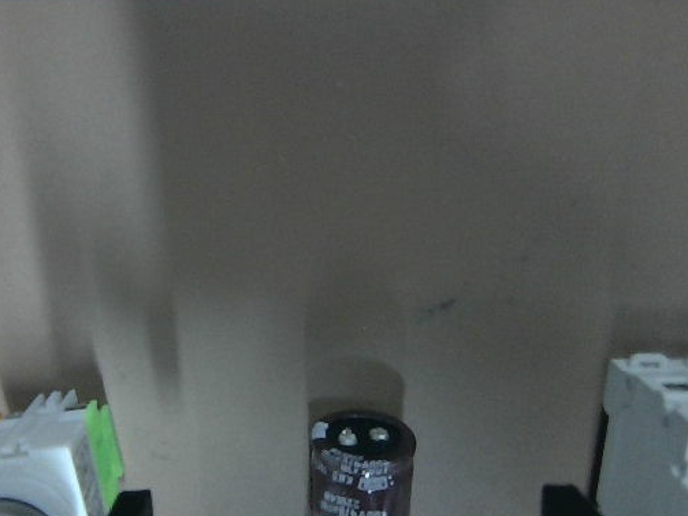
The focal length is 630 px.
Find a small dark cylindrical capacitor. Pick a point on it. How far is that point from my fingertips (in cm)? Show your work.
Where the fingertips would meet: at (341, 502), depth ~ 16.0 cm
Small dark cylindrical capacitor: at (363, 450), depth ~ 17.9 cm
Ahead = object depth - fingertip depth = 17.9 - 16.0 = 1.9 cm
Right of the fingertips ~ 0.8 cm
Down from the fingertips ~ -0.8 cm
Total distance = sqrt(ahead**2 + right**2 + down**2) = sqrt(1.9**2 + 0.8**2 + (-0.8)**2) = 2.2 cm
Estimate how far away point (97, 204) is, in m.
0.181
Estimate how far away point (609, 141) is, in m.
0.178
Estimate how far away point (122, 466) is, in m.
0.205
